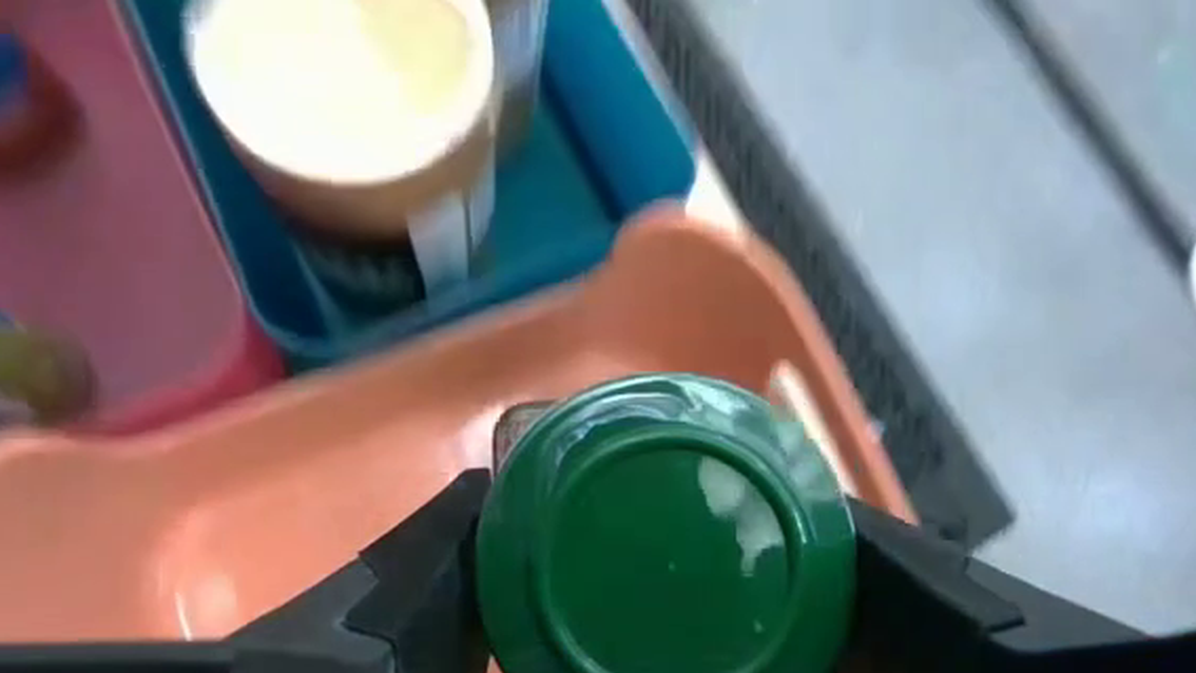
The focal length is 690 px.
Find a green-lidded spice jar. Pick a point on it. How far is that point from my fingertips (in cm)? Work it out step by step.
Where the fingertips would meet: at (642, 502), depth: about 10.9 cm
Green-lidded spice jar: at (667, 526), depth: about 7.7 cm
Forward = object depth - fingertip depth = 7.7 - 10.9 = -3.2 cm
Right of the fingertips: about 0.0 cm
Down from the fingertips: about -0.3 cm
Distance = sqrt(forward^2 + right^2 + down^2) = sqrt((-3.2)^2 + 0.0^2 + (-0.3)^2) = 3.2 cm
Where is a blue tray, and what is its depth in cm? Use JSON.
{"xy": [602, 161], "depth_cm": 23.6}
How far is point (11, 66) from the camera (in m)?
0.208
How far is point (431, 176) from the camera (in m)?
0.141
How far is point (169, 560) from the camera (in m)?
0.207
